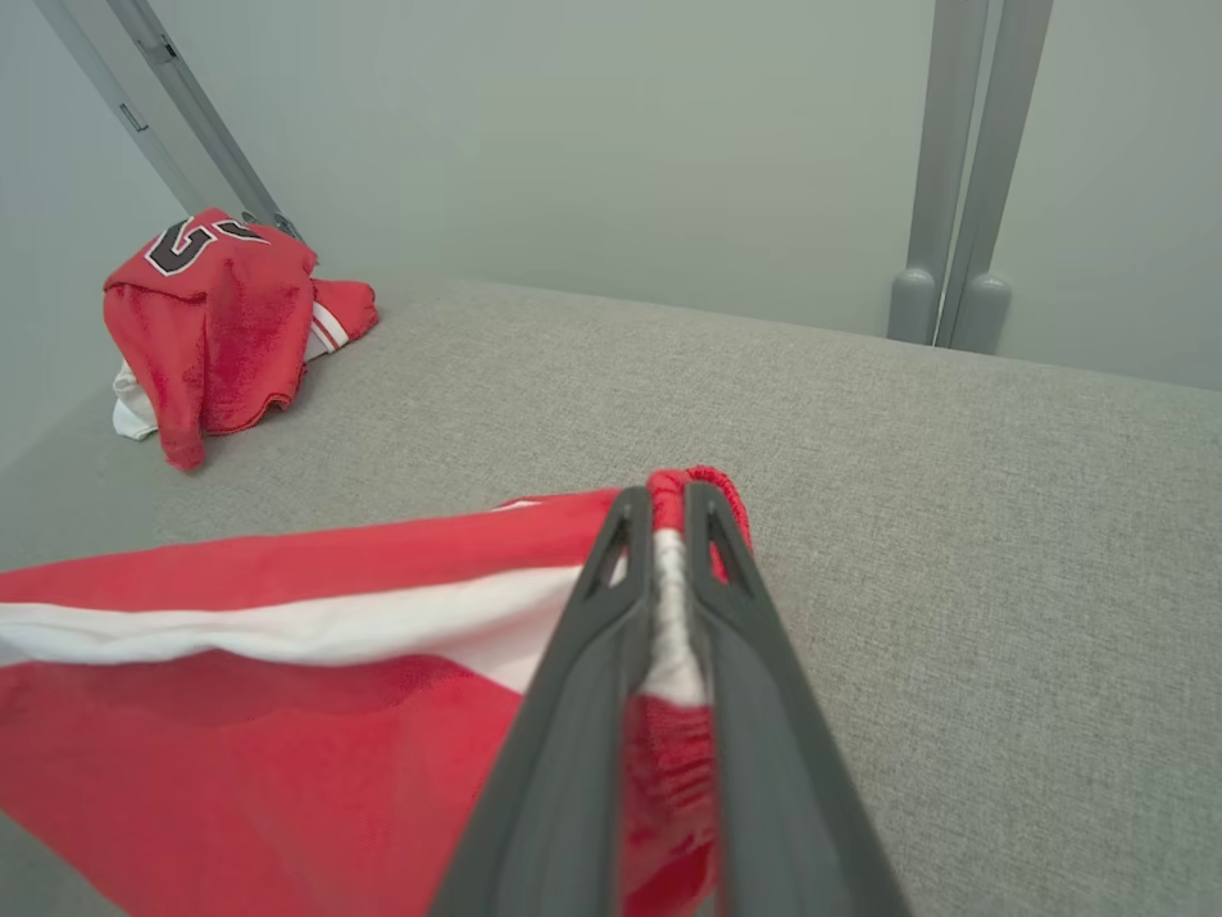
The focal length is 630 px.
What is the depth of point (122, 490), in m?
0.402
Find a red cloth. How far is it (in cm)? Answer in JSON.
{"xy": [214, 293], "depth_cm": 39.8}
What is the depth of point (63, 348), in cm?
76.3
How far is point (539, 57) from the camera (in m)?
0.616
